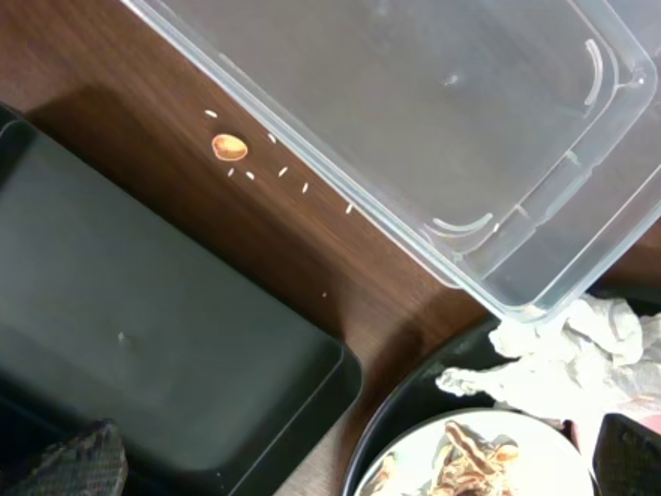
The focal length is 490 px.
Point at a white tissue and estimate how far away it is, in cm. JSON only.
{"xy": [607, 361], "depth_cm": 31.6}
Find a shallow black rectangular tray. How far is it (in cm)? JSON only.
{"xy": [71, 319], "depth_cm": 31.2}
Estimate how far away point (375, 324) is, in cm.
33.5
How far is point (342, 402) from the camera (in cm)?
32.7
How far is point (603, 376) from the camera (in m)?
0.316
